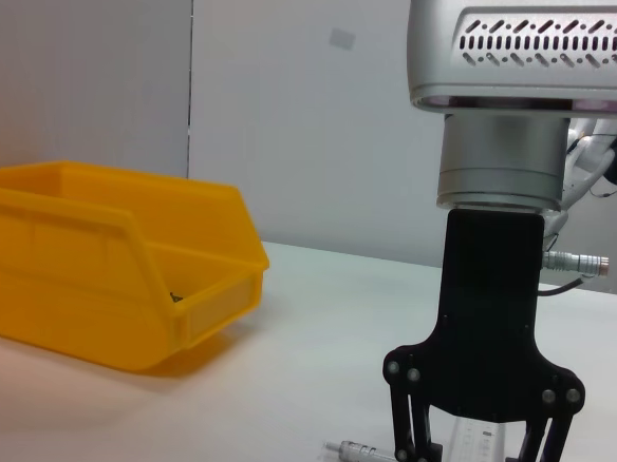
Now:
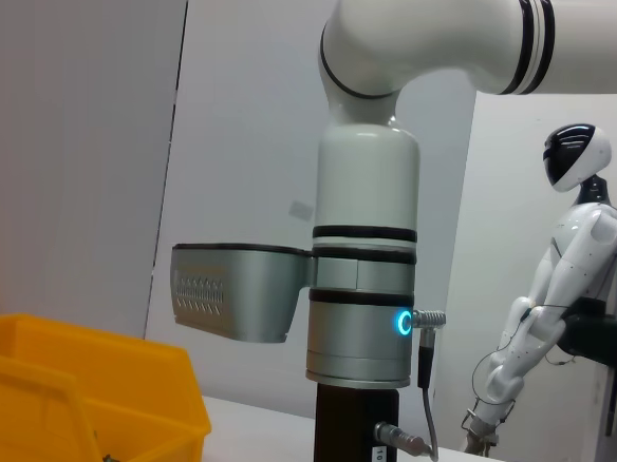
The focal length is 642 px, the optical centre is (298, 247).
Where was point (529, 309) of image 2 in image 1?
[577, 140]
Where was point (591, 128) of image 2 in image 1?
out of view
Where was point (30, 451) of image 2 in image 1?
[96, 290]
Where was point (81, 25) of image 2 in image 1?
out of view
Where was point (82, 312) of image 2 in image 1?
[124, 160]
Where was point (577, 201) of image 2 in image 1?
out of view
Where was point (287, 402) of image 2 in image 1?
[336, 242]
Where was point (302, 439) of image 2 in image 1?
[356, 274]
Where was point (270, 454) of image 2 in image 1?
[326, 288]
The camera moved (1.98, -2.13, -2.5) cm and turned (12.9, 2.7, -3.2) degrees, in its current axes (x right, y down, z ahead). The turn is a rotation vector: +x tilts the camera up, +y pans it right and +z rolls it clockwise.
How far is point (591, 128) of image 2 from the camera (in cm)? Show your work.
In image 1: out of view, so can't triangulate
Estimated depth ≈ 194.7 cm
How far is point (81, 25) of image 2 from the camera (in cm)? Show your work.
In image 1: out of view, so can't triangulate
Estimated depth ≈ 66.3 cm
